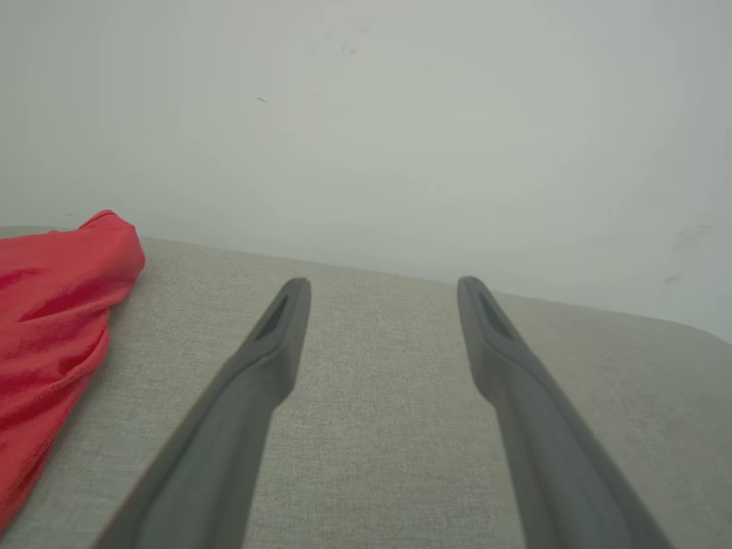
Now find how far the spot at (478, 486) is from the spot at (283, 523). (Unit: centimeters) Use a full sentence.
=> Between the spot at (283, 523) and the spot at (478, 486), the distance is 13 centimetres.
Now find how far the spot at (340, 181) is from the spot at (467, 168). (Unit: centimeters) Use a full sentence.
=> Between the spot at (467, 168) and the spot at (340, 181), the distance is 21 centimetres.
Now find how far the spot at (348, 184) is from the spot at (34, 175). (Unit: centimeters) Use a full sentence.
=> Between the spot at (34, 175) and the spot at (348, 184), the distance is 46 centimetres.
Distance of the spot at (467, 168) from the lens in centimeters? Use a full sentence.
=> The camera sees the spot at (467, 168) at a depth of 59 centimetres.
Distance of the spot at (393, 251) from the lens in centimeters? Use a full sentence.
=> From where the picture was taken, the spot at (393, 251) is about 66 centimetres away.
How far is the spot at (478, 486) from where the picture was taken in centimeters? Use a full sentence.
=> The spot at (478, 486) sits 25 centimetres from the camera.
